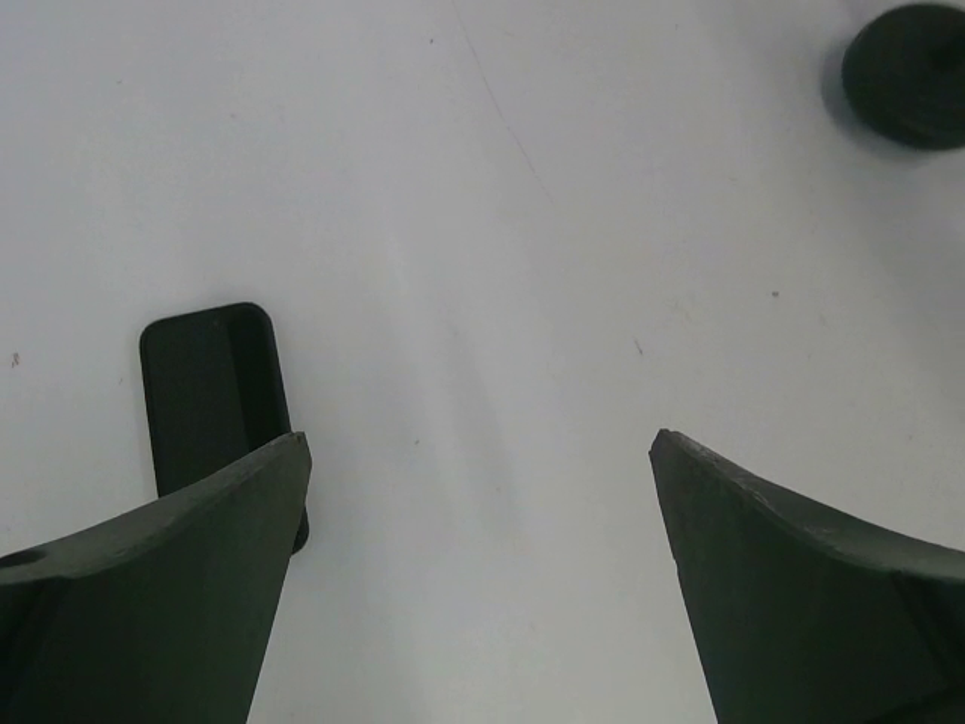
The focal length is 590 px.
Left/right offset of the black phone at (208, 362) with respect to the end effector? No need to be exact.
16 cm to the left, more or less.

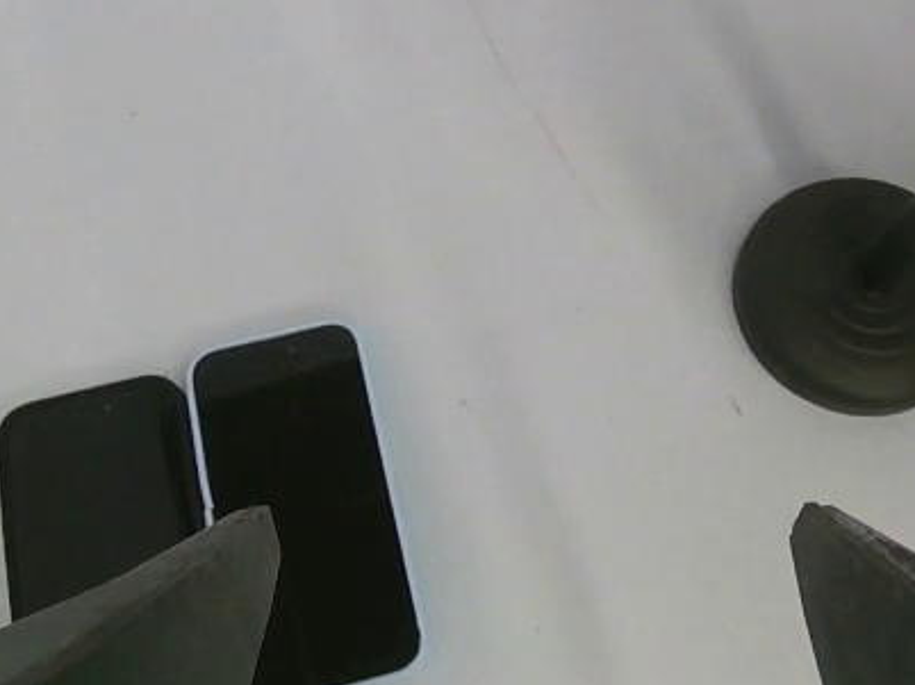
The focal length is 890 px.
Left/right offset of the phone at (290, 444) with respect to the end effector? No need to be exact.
10 cm to the left, more or less.

